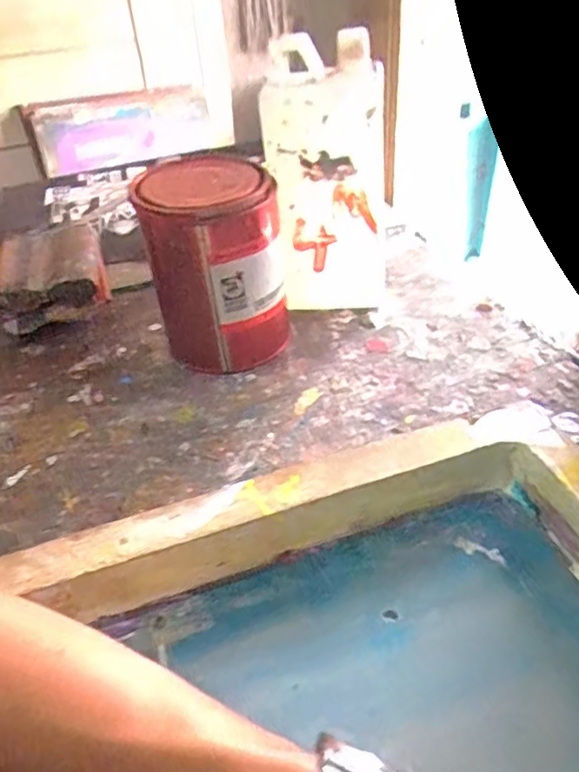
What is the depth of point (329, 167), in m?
0.491
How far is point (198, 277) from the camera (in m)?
0.457
